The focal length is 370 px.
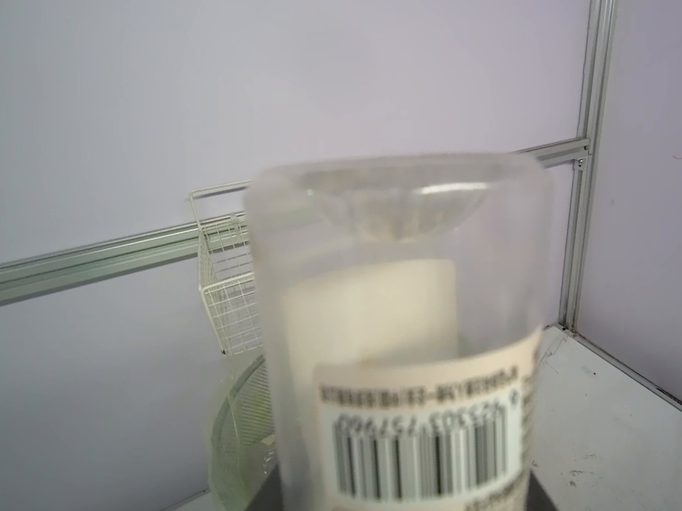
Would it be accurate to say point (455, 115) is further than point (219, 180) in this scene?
Yes

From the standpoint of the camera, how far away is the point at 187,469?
64.2 centimetres

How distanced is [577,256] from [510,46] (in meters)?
0.451

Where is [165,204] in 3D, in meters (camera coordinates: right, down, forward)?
(-0.207, -0.059, 0.498)

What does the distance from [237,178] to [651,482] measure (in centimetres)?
70.6

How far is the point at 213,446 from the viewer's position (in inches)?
13.47

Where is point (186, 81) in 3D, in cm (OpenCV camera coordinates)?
(-17.0, -18.6, 45.9)

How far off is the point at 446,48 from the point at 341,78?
0.169 meters

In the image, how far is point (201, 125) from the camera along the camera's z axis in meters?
0.480

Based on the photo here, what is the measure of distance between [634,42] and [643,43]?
1.7 centimetres

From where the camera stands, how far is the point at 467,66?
1.807ft

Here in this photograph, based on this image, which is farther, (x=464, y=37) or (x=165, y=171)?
(x=464, y=37)

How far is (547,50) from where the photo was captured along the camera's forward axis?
58.4 centimetres

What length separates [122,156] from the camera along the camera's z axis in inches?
18.48

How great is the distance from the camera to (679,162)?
527 millimetres

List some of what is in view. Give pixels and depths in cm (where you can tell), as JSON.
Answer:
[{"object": "held bottle", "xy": [400, 374]}, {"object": "bin", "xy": [234, 423], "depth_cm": 38.4}]

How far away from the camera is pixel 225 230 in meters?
0.516

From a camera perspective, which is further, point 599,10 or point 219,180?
point 599,10
